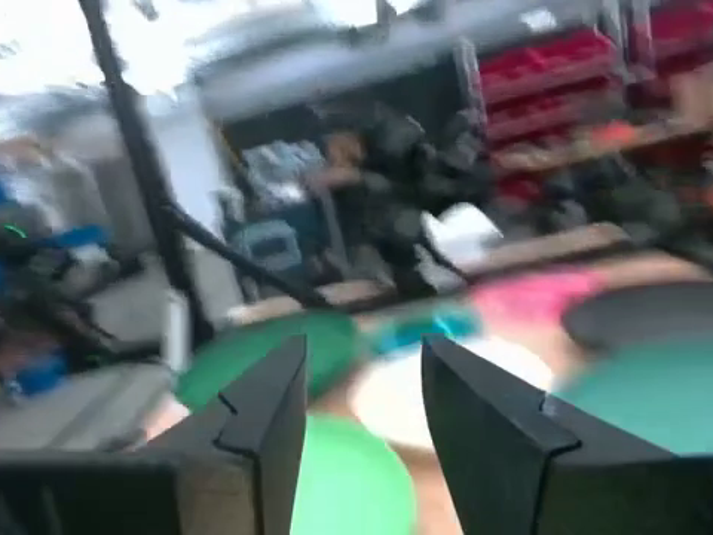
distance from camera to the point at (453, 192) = 23 inches
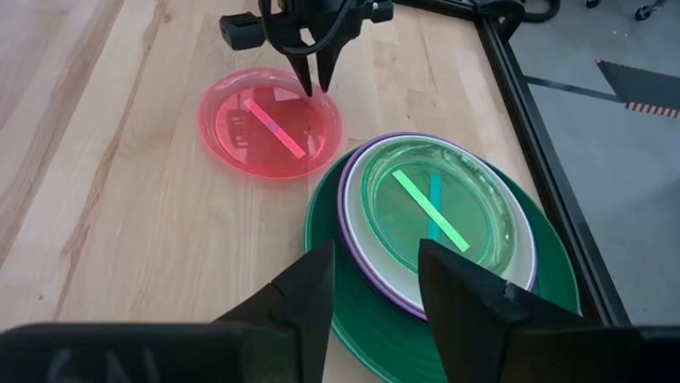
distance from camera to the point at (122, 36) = 15 inches
